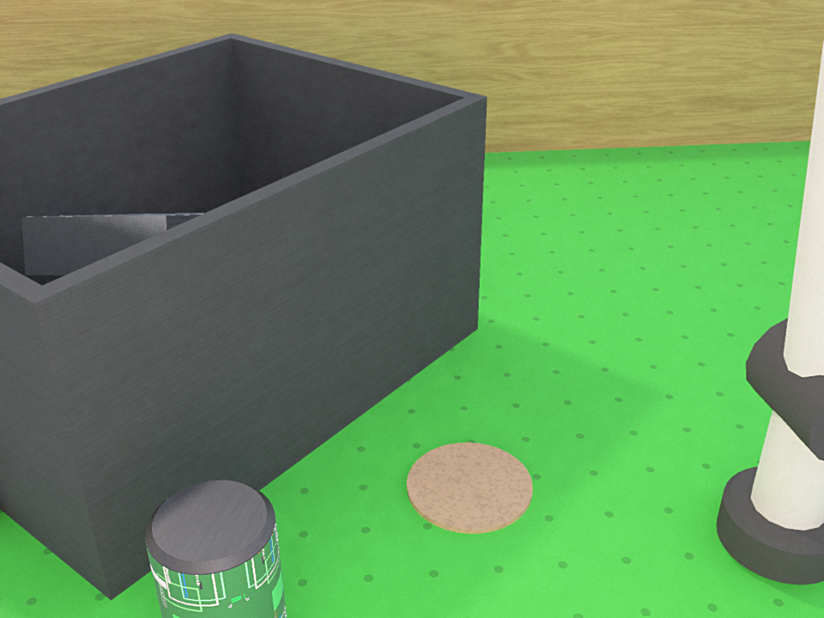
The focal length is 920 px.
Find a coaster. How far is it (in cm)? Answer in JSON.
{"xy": [469, 487], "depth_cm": 66.0}
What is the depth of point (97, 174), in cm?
80.7
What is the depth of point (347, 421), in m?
0.724
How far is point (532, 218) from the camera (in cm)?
103.8
